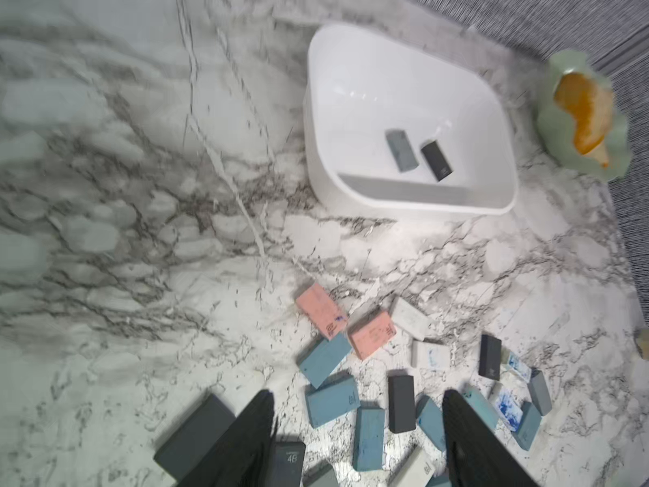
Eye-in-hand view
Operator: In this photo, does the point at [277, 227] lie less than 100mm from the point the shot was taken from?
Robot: No.
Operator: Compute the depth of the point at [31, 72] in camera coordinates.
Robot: 220mm.
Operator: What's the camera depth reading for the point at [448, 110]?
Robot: 337mm.
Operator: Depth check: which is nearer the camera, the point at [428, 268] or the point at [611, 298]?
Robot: The point at [428, 268].
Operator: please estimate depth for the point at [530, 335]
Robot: 339mm.
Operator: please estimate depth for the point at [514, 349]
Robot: 323mm.
